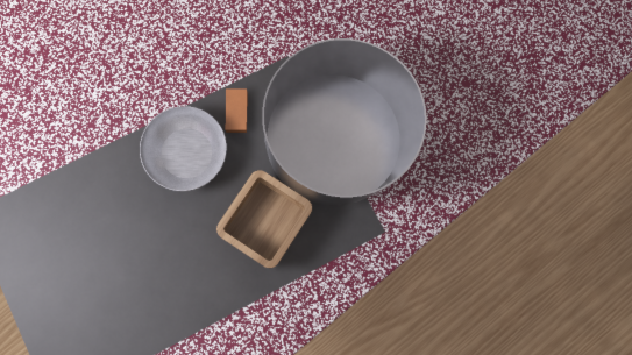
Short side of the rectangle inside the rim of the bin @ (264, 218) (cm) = 7.0 centimeters
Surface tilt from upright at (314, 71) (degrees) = 3 deg
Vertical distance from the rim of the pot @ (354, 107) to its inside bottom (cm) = 10.9 centimeters
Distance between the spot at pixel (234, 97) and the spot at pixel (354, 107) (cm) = 16.3 centimeters
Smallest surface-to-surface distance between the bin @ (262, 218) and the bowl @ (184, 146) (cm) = 3.9 centimeters
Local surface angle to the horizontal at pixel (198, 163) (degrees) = 0 deg
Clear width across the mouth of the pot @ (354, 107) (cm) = 18.5 centimeters
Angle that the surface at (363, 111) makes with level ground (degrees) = 0 deg
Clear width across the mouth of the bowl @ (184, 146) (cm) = 10.9 centimeters
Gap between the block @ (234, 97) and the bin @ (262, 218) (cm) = 6.3 centimeters
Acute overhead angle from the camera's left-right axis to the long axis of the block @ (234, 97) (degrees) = 89 deg
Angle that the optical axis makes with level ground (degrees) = 79 deg
